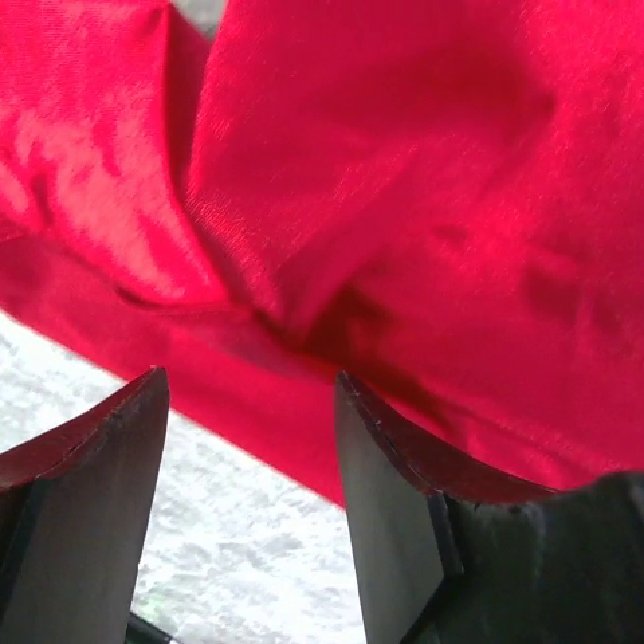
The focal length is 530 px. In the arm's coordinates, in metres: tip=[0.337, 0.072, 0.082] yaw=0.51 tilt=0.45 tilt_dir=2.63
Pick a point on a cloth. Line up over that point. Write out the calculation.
Cloth: pixel (2, 126)
Going straight down, the gripper lands at: (295, 288)
Offset right in the image ≈ -0.102 m
Offset up in the image ≈ 0.060 m
Image right, in the arm's axes = (cos(yaw), sin(yaw)) = (cos(0.51), sin(0.51)) = (0.873, 0.488)
Image up, in the arm's axes = (-sin(yaw), cos(yaw)) = (-0.488, 0.873)
Move = offset right × image right + offset up × image up = -0.102 × (0.873, 0.488) + 0.060 × (-0.488, 0.873) = (-0.118, 0.003) m
Goal = tip + move = (0.337, 0.072) + (-0.118, 0.003) = (0.219, 0.075) m
Distance to move = √((-0.118)² + 0.003²) = 0.118 m
Lined up before moving (within 0.02 m)? 0.118 ≥ 0.02, so no
